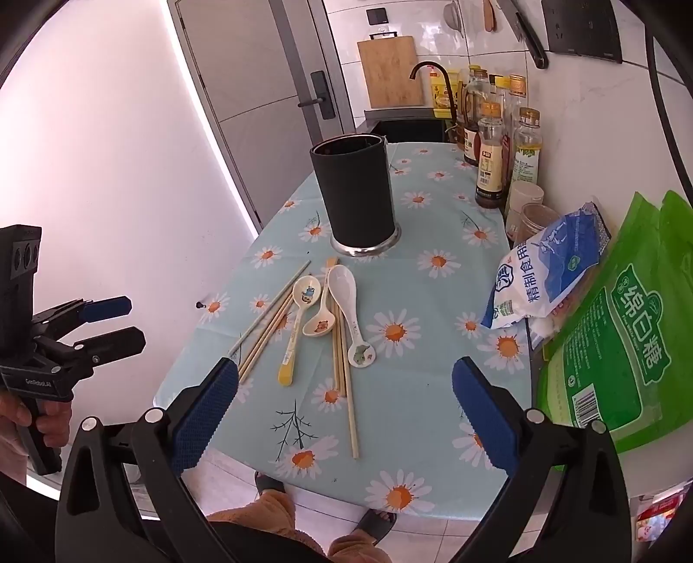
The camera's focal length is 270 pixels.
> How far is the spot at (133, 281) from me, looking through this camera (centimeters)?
108.8 centimetres.
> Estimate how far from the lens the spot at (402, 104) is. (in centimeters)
100.0 centimetres.
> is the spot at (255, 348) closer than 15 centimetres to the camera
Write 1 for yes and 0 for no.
0
